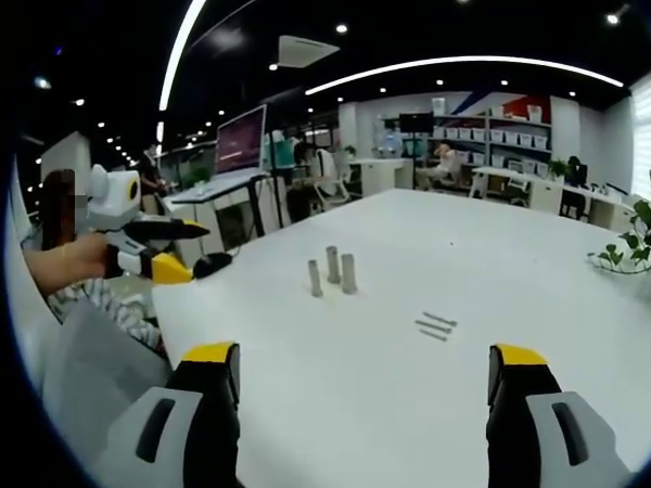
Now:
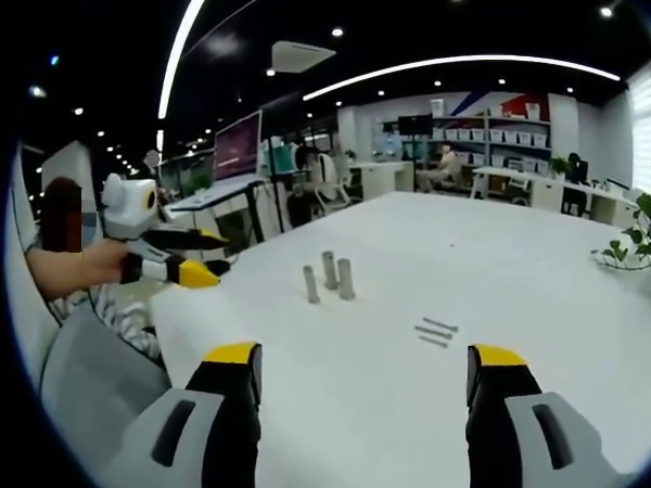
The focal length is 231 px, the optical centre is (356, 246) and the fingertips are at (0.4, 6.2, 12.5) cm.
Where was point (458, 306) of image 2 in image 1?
[457, 303]
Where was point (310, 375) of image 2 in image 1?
[313, 367]
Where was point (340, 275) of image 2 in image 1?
[343, 270]
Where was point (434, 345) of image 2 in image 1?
[434, 339]
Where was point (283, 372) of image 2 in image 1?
[286, 364]
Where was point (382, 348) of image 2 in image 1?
[384, 341]
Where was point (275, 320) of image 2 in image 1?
[277, 313]
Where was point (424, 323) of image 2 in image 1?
[425, 318]
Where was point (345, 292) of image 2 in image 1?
[348, 286]
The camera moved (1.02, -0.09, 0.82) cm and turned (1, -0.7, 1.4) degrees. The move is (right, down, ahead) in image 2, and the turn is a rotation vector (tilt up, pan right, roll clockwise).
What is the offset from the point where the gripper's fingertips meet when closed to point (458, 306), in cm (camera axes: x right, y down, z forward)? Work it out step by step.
Match in image 1: (457, 303)
Lens distortion: small
Corrected for the turn = (457, 303) rotated by (-1, 0.7, -1.4) degrees = (462, 305)
Parallax in x = 462 - 458 = 4 px, too small to triangulate
Estimated depth ≈ 32.2 cm
Right of the camera ≈ 15.6 cm
Down from the camera ≈ 9.2 cm
Offset = (right, down, depth) - fingertips = (15.6, 9.2, 32.2) - (0.4, 6.2, 12.5) = (15.2, 3.0, 19.7) cm
Is that point where the fingertips would close? no
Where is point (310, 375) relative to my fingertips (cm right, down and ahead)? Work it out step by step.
Match in image 1: (313, 367)
Lens distortion: too large to triangulate
Estimated depth ≈ 23.2 cm
Right of the camera ≈ -5.3 cm
Down from the camera ≈ 14.9 cm
Offset = (right, down, depth) - fingertips = (-5.3, 14.9, 23.2) - (0.4, 6.2, 12.5) = (-5.7, 8.7, 10.7) cm
Is that point where the fingertips would close? no
